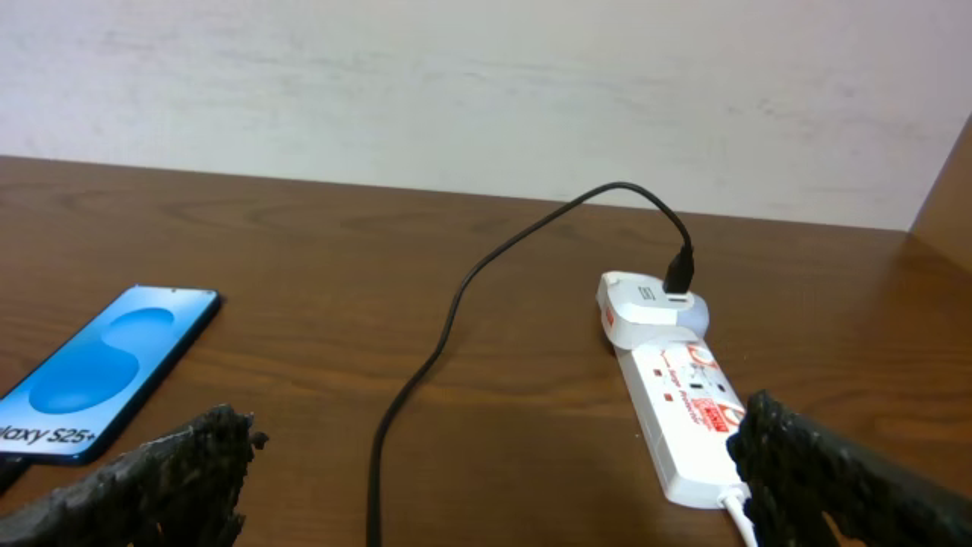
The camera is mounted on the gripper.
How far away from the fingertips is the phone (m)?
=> 0.304
